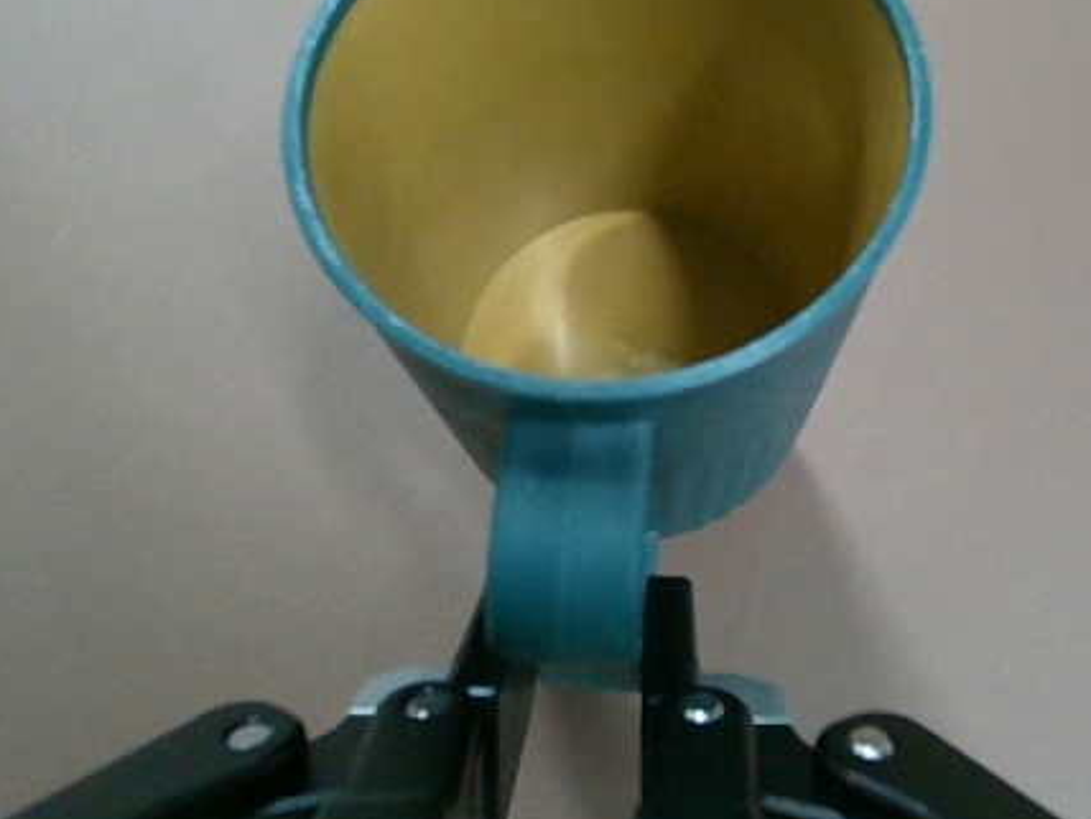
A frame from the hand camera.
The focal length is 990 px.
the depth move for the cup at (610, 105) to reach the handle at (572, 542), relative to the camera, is closer
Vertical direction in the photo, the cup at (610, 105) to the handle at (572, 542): down.
